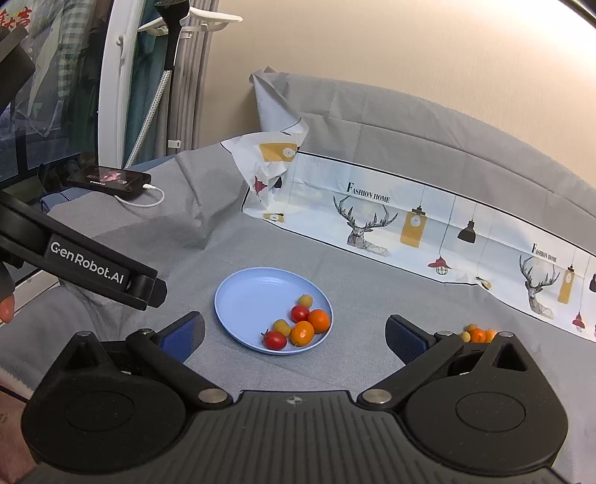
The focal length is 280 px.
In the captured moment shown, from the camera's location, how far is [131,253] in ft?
1.225

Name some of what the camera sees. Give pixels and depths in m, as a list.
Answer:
- printed deer-pattern sheet (391, 223): 0.758 m
- light blue plate (246, 298): 0.465 m
- black phone (110, 181): 0.378 m

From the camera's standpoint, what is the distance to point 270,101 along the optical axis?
29.78 inches

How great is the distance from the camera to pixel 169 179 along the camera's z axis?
1.526 ft

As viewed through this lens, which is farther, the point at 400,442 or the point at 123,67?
the point at 123,67

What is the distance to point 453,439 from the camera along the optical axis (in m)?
0.038

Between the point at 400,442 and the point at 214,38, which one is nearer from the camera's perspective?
the point at 400,442

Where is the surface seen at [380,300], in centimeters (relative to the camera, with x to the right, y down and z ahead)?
(16.9, 10.2, 53.8)

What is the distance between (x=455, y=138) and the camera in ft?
2.089

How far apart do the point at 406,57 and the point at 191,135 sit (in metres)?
0.892

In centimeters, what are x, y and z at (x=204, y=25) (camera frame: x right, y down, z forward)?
(-28.1, -68.9, 61.7)

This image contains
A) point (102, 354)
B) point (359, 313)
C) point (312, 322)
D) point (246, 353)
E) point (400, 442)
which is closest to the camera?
point (400, 442)

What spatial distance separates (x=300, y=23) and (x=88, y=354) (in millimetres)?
1106

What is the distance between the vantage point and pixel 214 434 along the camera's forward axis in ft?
0.143

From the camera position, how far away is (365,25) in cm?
69.8

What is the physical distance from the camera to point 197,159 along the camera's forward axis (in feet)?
1.724

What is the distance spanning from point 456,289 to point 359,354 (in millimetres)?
359

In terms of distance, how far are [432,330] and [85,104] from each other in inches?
86.78
